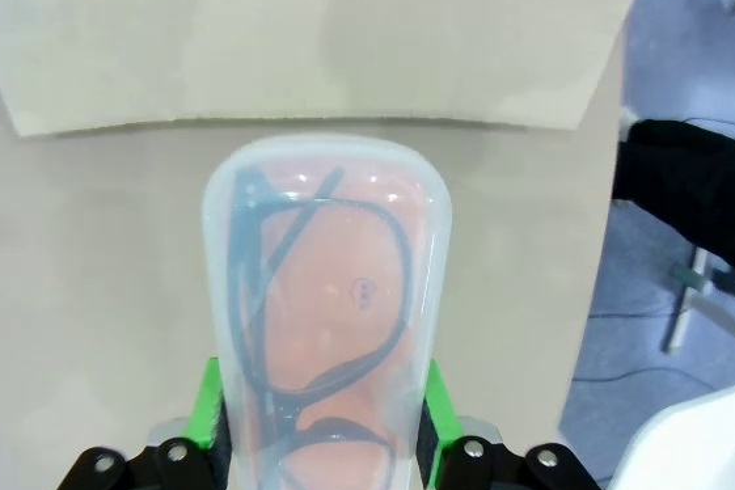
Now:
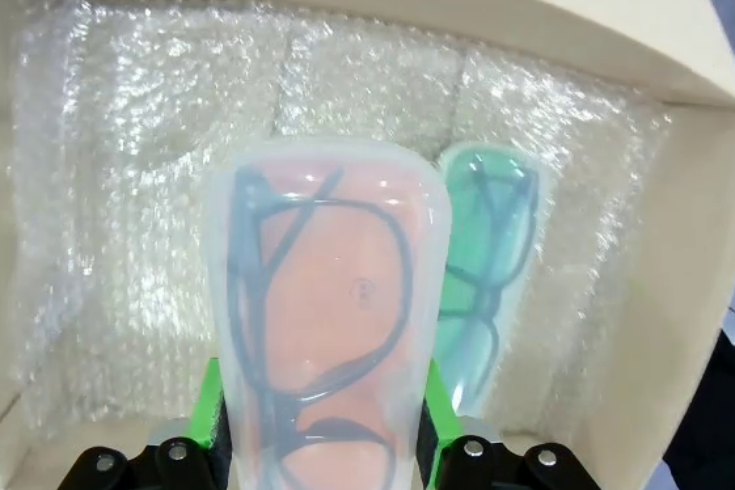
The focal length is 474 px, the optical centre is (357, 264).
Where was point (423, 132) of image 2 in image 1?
out of view
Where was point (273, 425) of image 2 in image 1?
moved
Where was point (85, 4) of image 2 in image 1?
out of view
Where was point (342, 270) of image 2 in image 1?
moved
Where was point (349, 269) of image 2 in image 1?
moved
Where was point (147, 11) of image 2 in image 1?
out of view
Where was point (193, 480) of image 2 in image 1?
on the gripper
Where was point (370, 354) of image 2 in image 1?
moved
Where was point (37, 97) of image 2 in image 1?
out of view
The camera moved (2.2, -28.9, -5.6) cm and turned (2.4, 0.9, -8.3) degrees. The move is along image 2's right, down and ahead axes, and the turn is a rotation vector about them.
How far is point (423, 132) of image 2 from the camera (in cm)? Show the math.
Match in image 1: out of view, so can't triangulate
Estimated depth ≈ 23.3 cm
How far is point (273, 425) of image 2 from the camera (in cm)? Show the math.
Match in image 1: it moved, so can't triangulate
Estimated depth ≈ 12.3 cm
